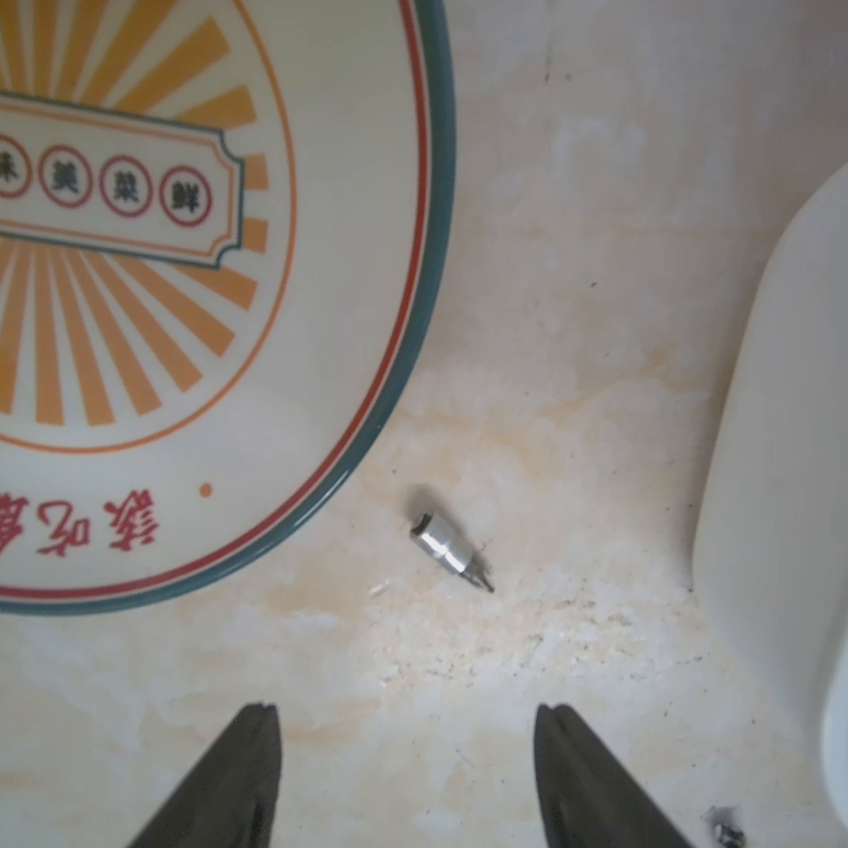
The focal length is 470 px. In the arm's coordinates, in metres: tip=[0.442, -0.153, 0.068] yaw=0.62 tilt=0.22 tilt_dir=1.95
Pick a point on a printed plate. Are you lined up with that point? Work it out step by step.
Printed plate: at (109, 294)
Going straight down, the gripper lands at: (377, 562)
Gap right in the picture ~ -0.069 m
Gap up in the picture ~ 0.077 m
Picture right, in the arm's axes = (cos(yaw), sin(yaw)) = (cos(0.62), sin(0.62)) = (0.814, 0.581)
Picture up, in the arm's axes = (-sin(yaw), cos(yaw)) = (-0.581, 0.814)
Move = gap right * picture right + gap up * picture up = -0.069 * (0.814, 0.581) + 0.077 * (-0.581, 0.814) = (-0.101, 0.023) m
New position = tip + move = (0.442, -0.153) + (-0.101, 0.023) = (0.341, -0.130) m
Length of the move = sqrt((-0.101)**2 + 0.023**2) = 0.104 m
Lined up (within 0.02 m)? 0.104 >= 0.02, so no
